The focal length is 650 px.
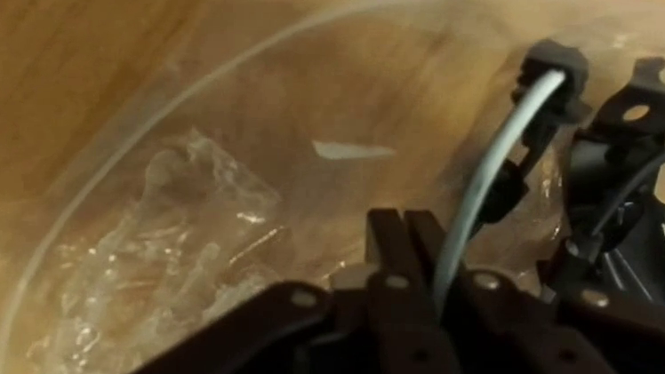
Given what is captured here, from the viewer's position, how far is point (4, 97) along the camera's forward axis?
0.466 ft

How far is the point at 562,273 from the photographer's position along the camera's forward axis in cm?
21.4

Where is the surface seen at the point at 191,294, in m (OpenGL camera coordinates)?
(-0.041, -0.031, -0.187)

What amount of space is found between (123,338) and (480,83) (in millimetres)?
128

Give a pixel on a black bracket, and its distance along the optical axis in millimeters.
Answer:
(620,152), 206 millimeters

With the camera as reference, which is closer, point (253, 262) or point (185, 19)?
point (185, 19)

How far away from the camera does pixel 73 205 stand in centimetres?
16.0

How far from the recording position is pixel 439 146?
0.655 feet

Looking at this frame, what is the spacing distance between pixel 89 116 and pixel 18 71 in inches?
0.72

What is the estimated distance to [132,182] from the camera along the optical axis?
0.164 m

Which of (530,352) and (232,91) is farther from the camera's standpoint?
(232,91)

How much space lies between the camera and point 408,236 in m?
0.153

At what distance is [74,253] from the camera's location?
0.166 meters

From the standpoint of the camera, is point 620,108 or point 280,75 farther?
point 620,108

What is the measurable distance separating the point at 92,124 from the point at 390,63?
0.263 feet

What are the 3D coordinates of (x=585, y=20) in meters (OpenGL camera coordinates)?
(0.073, 0.048, -0.195)

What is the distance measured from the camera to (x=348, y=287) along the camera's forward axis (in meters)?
0.133

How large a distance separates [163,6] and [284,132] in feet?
0.152
